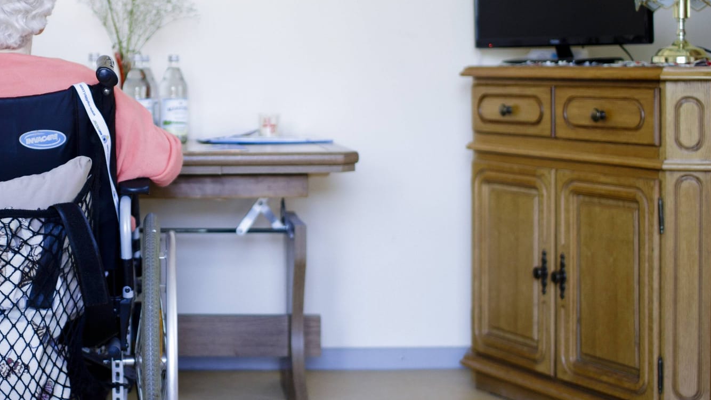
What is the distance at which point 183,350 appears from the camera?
3.14 metres

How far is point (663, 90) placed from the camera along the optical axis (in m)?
2.52

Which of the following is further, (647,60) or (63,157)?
(647,60)

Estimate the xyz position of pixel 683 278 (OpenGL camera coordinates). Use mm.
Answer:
(821, -198, -2536)

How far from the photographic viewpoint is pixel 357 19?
3.35 meters

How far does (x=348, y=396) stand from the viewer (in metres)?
3.13

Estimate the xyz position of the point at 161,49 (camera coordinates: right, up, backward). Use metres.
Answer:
(-0.65, 0.50, -3.27)

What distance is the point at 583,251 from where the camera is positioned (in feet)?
9.24

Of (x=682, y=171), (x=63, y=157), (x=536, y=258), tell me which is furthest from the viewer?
(x=536, y=258)

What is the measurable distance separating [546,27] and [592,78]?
0.49 m

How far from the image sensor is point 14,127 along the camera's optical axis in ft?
6.43

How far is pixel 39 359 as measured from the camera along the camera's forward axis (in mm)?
1951

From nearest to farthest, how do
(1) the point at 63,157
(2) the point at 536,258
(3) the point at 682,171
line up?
(1) the point at 63,157 < (3) the point at 682,171 < (2) the point at 536,258

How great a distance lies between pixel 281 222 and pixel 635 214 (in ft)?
3.68

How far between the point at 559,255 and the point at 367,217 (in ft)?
2.51

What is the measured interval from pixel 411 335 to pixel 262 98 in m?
0.97

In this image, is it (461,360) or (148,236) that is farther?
(461,360)

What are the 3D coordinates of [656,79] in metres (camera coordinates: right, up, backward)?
(0.75, 0.30, -2.52)

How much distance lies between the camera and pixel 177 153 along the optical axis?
223 centimetres

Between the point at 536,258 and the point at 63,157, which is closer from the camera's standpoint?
the point at 63,157

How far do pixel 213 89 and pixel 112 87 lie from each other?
1.29 m

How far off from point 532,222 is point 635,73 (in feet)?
1.98

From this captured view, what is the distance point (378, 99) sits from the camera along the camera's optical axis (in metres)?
3.38
